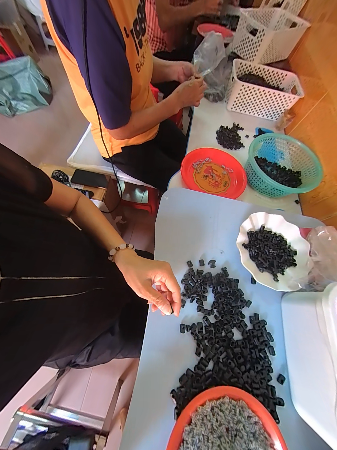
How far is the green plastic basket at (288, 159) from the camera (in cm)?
51.4
